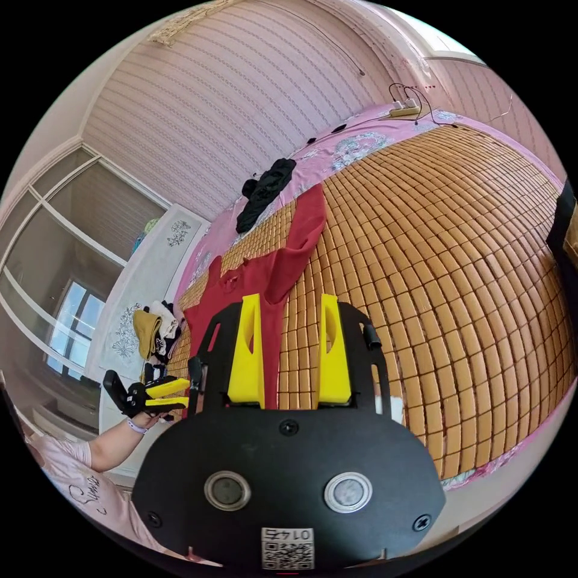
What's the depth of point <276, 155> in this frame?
135.8 centimeters

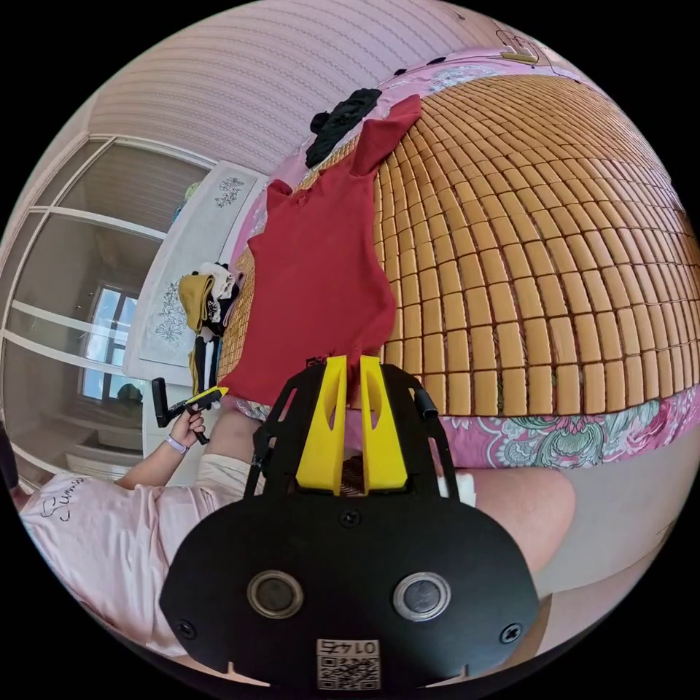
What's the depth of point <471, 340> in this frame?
18.4 centimeters

